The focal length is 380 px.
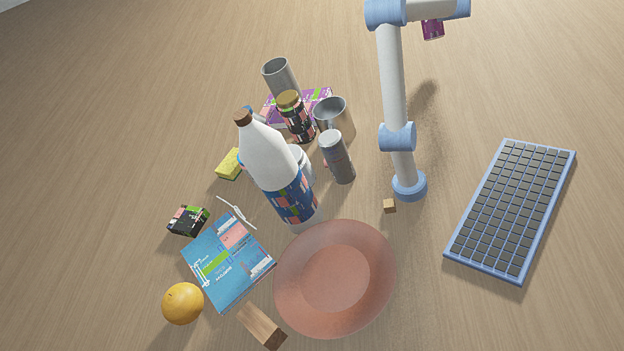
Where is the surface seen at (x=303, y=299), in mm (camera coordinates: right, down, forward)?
(-15, 234, 722)

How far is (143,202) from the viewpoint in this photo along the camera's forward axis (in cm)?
109.5

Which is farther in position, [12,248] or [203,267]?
[12,248]

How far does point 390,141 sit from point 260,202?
0.392m

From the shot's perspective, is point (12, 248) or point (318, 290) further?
point (12, 248)

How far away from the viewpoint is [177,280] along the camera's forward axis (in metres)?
0.863

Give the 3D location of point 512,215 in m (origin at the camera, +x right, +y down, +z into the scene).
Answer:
(0.354, 0.071, 0.676)

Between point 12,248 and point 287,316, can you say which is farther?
point 12,248

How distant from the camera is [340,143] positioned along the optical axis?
793mm

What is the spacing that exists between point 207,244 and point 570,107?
33.32 inches

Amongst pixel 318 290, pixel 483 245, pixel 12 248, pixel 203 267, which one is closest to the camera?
pixel 483 245

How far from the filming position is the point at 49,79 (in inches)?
83.66

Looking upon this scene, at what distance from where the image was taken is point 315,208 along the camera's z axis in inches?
31.57

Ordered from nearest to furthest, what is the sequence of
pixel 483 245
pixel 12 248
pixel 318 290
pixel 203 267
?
pixel 483 245 → pixel 318 290 → pixel 203 267 → pixel 12 248

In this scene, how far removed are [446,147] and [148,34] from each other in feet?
5.933

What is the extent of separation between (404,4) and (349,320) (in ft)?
1.737

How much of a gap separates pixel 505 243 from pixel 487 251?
0.107 ft

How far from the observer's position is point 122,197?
114.7 cm

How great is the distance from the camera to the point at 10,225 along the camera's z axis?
126.1 centimetres

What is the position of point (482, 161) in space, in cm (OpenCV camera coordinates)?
(35.3, -2.8, 79.1)

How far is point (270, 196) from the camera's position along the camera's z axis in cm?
73.8

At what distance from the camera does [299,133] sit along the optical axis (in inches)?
38.70

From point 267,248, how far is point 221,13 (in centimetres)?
144.9
